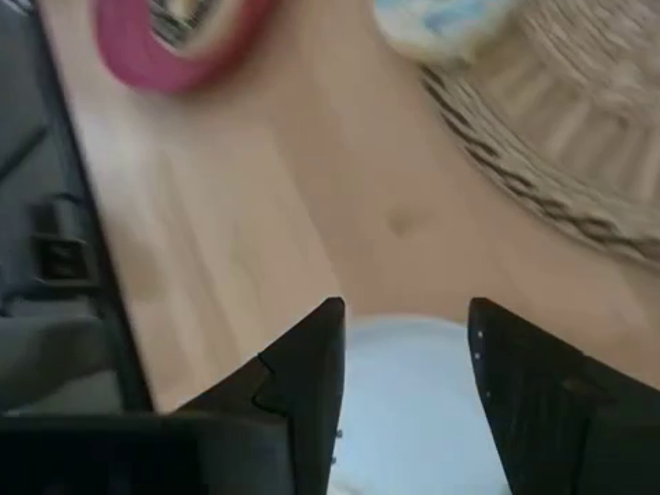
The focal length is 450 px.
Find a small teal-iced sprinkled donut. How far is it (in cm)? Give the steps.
Location: (438, 27)
Edge pixels: (380, 29), (502, 29)
Size in the image = 502 - 380 = 122 px
Real size: about 6.7 cm
Depth = focal length * real size / size in the image = 450 * 6.7 / 122 = 24.7 cm
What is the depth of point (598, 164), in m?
0.22
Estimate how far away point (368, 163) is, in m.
0.29
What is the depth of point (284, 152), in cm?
31.7
